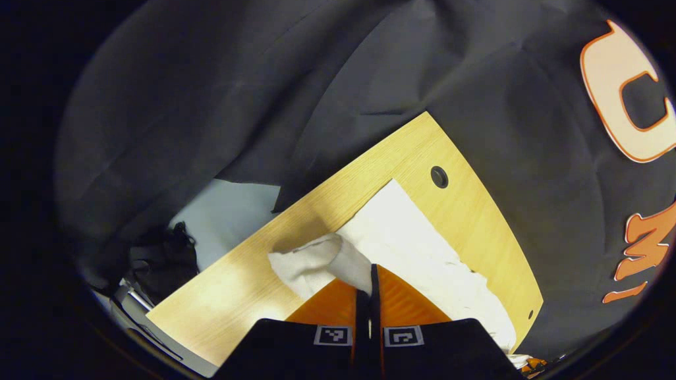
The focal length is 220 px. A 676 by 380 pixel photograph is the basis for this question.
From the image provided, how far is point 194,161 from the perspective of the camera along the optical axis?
18.73 inches

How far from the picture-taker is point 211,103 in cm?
32.4

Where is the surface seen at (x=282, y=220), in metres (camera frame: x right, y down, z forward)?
(-0.072, 0.044, 0.261)

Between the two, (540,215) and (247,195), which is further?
(247,195)

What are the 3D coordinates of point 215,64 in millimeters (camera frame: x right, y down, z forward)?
(-209, -217, 234)

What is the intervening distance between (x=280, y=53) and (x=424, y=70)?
271 millimetres

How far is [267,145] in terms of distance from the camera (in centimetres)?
60.2

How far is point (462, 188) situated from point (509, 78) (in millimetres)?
310

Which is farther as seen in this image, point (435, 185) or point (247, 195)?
point (247, 195)

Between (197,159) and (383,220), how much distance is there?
50.9cm

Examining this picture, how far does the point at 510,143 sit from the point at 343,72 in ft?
1.34

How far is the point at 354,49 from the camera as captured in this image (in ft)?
1.00

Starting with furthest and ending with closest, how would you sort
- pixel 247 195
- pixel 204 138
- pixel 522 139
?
pixel 247 195
pixel 204 138
pixel 522 139

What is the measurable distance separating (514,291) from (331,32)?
0.89 metres

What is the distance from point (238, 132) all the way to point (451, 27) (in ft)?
1.75

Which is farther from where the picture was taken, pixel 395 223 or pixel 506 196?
pixel 506 196

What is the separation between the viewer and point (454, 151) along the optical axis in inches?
18.39

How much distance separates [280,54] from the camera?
0.906ft

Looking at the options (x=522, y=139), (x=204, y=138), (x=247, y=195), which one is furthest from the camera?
(x=247, y=195)

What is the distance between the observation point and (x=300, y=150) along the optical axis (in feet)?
1.86

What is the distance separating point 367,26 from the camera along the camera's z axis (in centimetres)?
25.4

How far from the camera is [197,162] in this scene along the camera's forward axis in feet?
1.62

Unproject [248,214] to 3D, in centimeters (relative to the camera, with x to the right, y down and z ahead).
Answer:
(-42.7, 13.4, 92.2)
